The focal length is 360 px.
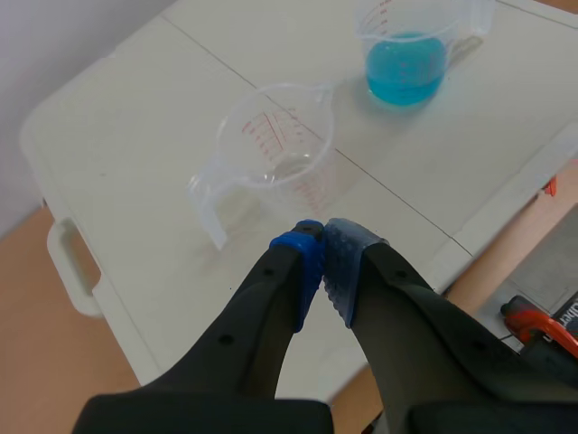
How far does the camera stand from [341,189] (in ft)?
1.103

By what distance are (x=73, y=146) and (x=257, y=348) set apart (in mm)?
494

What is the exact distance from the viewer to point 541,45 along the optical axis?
0.354m

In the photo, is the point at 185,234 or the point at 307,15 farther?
the point at 307,15

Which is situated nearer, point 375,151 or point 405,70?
point 405,70

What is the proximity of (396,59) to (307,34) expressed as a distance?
0.598 feet

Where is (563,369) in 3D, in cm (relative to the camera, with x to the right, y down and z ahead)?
(30.5, 16.3, 39.5)

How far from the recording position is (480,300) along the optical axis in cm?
46.7

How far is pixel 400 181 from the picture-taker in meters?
0.325

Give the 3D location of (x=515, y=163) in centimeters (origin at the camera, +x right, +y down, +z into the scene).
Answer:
(19.4, -5.3, 30.6)

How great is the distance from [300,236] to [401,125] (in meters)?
0.278

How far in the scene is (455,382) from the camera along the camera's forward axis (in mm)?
63

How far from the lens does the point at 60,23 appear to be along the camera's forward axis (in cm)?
58.5

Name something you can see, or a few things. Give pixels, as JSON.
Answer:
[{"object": "empty beaker", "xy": [282, 155]}]

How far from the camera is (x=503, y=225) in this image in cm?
28.7

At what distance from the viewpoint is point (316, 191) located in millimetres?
314

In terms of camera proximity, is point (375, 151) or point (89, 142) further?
point (89, 142)

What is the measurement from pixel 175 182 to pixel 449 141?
28.4 centimetres
